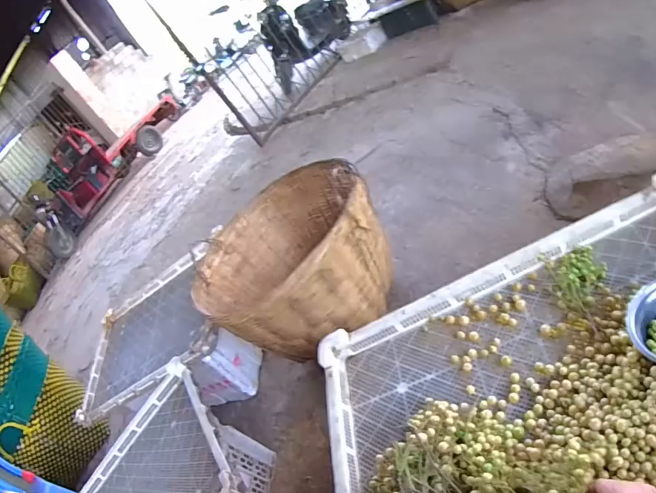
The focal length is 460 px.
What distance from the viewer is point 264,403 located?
1.56m

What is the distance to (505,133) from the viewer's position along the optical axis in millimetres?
1779

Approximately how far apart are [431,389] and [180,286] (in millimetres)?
1315

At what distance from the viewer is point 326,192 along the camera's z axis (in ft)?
5.20

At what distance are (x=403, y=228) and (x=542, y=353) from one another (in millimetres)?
1057

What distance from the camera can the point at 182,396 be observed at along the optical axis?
4.208ft

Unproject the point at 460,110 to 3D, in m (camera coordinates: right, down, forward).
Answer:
(0.631, -0.691, 2.146)

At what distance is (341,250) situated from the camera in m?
1.12

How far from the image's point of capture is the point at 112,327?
203.4 cm

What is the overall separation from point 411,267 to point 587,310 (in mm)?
845

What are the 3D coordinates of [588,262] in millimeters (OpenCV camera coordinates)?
(458, 19, 717)

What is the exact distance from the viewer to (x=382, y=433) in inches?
30.10

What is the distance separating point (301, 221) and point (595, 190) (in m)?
1.00

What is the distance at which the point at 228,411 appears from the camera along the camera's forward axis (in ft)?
5.29

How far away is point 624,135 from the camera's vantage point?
1315 millimetres

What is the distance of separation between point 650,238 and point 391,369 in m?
0.56

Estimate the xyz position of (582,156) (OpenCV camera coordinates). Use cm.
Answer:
(82.4, -32.6, 133.0)
